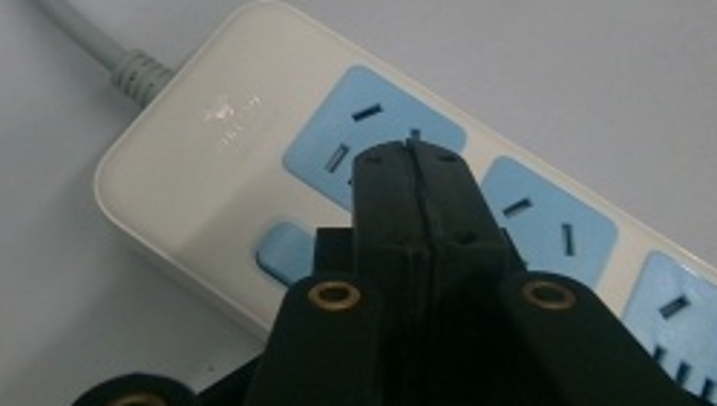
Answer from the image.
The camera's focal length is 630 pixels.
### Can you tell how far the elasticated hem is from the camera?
This image doesn't seem to have an elasticated hem in it.

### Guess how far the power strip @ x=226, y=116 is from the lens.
About 0.145 m

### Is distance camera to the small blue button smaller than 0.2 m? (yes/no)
Yes

